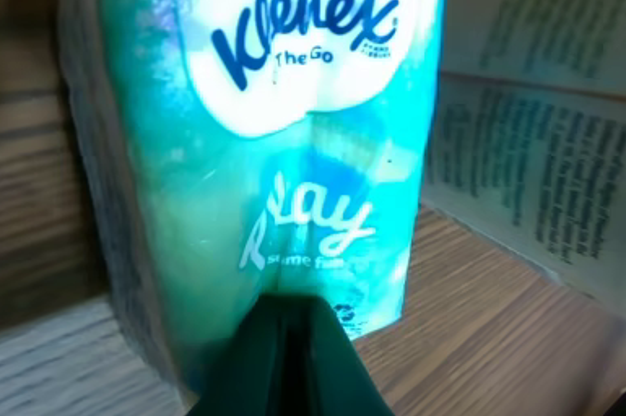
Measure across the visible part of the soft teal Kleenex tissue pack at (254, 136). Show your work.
Real size ≈ 5.4 cm
Opposite edges: (86, 172), (433, 99)
Apparent size = sqrt((433 - 86)^2 + (172 - 99)^2) = 355 px
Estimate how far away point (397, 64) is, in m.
0.077
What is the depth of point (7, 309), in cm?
8.3
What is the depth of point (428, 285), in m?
0.160
